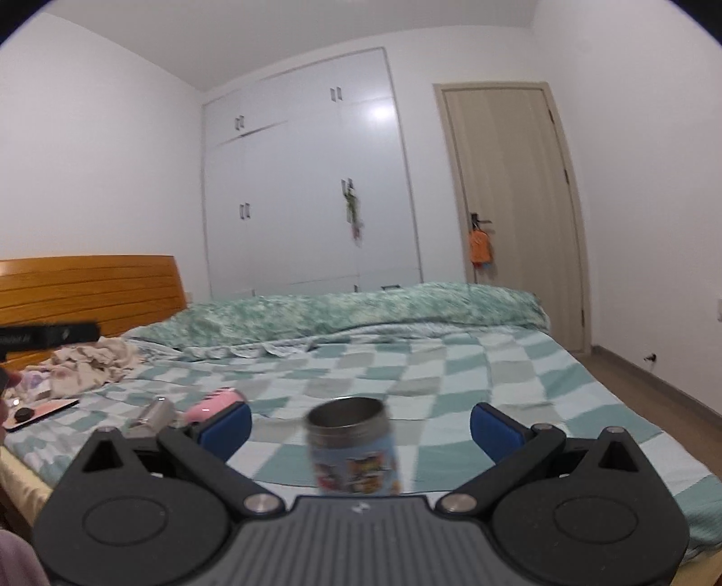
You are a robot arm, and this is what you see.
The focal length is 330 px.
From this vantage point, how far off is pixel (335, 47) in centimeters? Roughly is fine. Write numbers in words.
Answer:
two hundred sixteen centimetres
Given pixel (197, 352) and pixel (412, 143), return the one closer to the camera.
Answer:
pixel (197, 352)
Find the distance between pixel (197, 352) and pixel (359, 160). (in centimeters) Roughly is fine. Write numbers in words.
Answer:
one hundred eighty-three centimetres
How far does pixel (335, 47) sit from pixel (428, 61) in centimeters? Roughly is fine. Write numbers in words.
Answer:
eighty-three centimetres
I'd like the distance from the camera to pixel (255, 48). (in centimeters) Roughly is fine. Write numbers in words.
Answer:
two hundred two centimetres
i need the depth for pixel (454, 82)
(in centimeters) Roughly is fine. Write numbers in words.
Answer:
two hundred two centimetres
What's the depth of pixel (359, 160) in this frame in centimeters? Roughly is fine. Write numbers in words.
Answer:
two hundred twenty-eight centimetres
